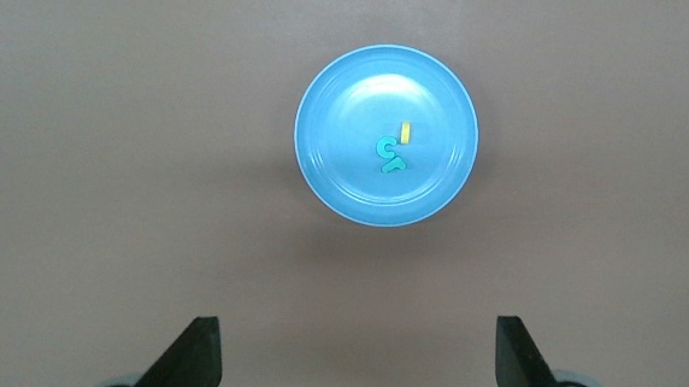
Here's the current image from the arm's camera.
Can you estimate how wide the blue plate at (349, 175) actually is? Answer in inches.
About 7.8 in
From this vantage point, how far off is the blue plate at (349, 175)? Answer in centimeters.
About 52.5 cm
